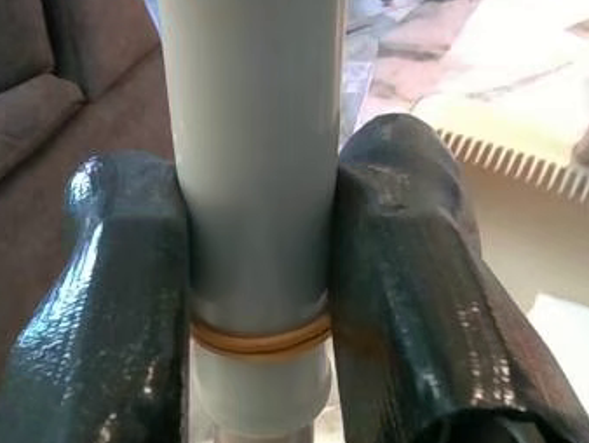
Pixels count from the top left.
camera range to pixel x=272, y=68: 2.9 inches
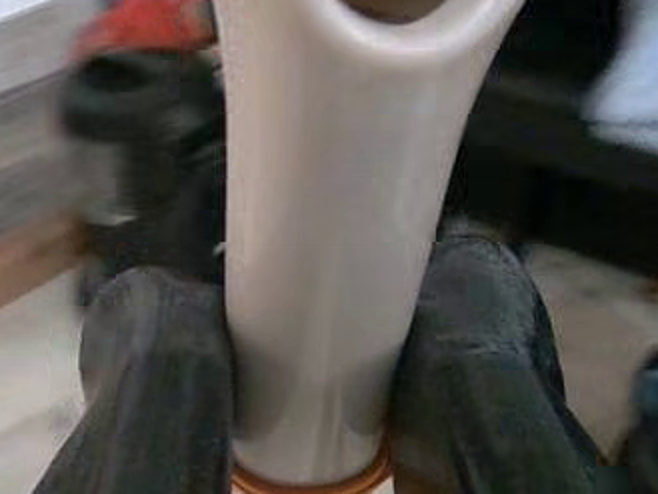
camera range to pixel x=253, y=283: 3.2 inches
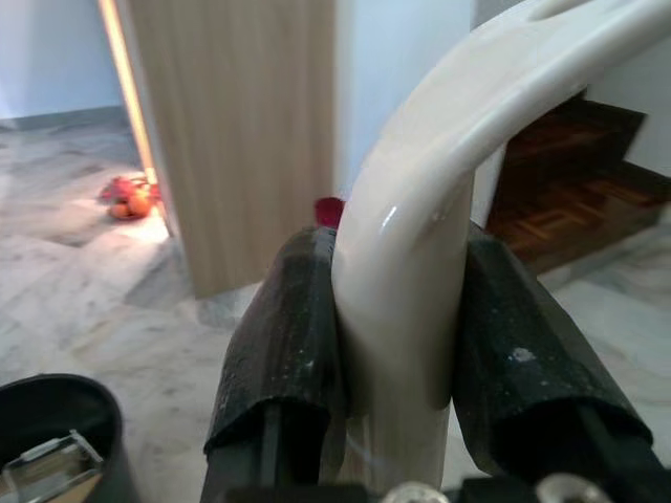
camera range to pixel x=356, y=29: 37.6 inches
